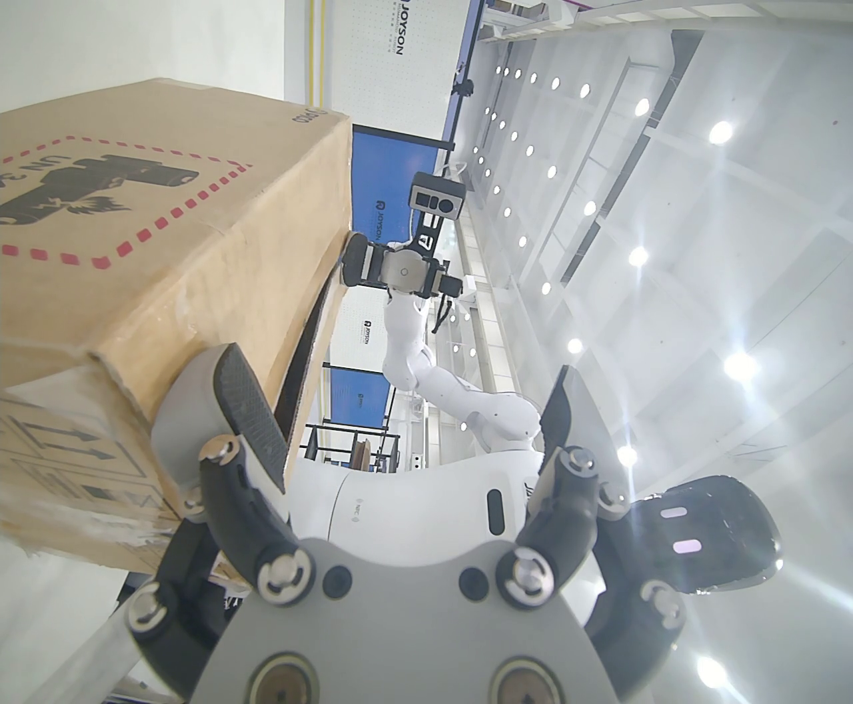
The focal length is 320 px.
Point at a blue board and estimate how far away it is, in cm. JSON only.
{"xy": [360, 395], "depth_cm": 429.5}
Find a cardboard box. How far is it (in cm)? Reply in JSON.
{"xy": [170, 221], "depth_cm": 9.2}
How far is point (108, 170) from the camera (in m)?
0.111
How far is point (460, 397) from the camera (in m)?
0.711
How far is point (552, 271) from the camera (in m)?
5.714
